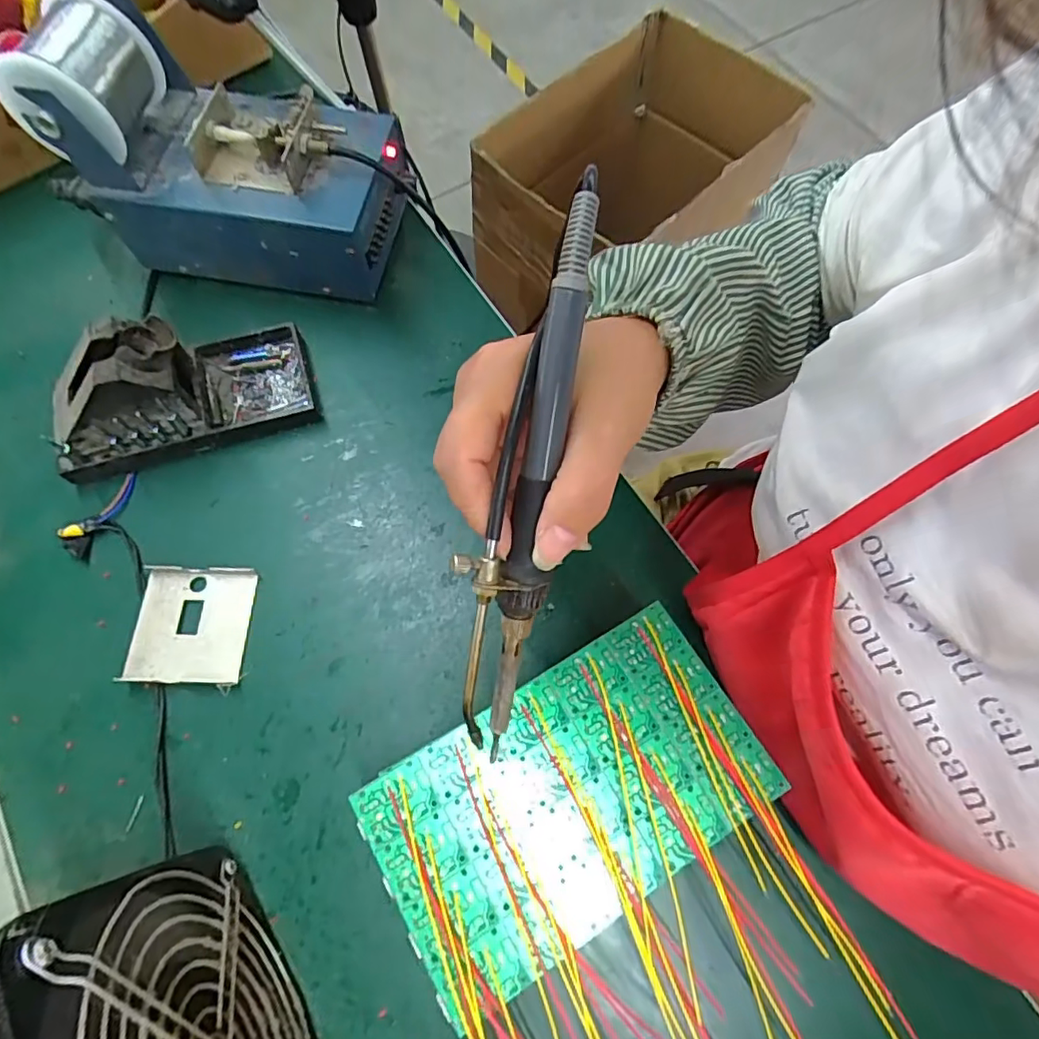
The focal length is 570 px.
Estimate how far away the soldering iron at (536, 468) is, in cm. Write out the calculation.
Edge pixels: (578, 185), (499, 742)
Real span across the view ≈ 20.4 cm
Span in the image = sqrt((578 - 499)^2 + (742 - 185)^2) = 563 px
Distance = focal length * real span / span in the image = 570 * 20.4 / 563 = 20.7 cm
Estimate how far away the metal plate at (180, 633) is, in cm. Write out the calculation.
Edge pixels: (118, 679), (256, 573)
Real span across the view ≈ 10.4 cm
Span in the image = sqrt((256 - 118)^2 + (679 - 573)^2) = 174 px
Distance = focal length * real span / span in the image = 570 * 10.4 / 174 = 34.1 cm
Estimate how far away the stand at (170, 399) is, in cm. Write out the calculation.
Edge pixels: (53, 413), (307, 350)
Real span across the view ≈ 16.7 cm
Span in the image = sqrt((307 - 53)^2 + (413 - 350)^2) = 262 px
Distance = focal length * real span / span in the image = 570 * 16.7 / 262 = 36.3 cm
